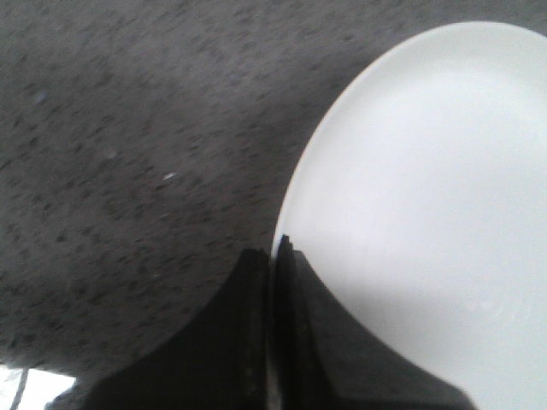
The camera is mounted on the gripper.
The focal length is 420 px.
### Guess how far the surface at (304, 26) is from the lens. (Unit: cm)
20.9

### Depth ordering question: the surface at (460, 261) in front of the surface at (305, 62) relative to the camera? (Y/N)
Y.

### Depth reading at the surface at (74, 33)? (Unit: cm)
17.5

### What's the distance between the surface at (304, 26) and the surface at (78, 294)? (Unit: cm)
15.7

### How far away does the surface at (471, 277) sit from the point where this was shot? (Unit: cm)
18.0

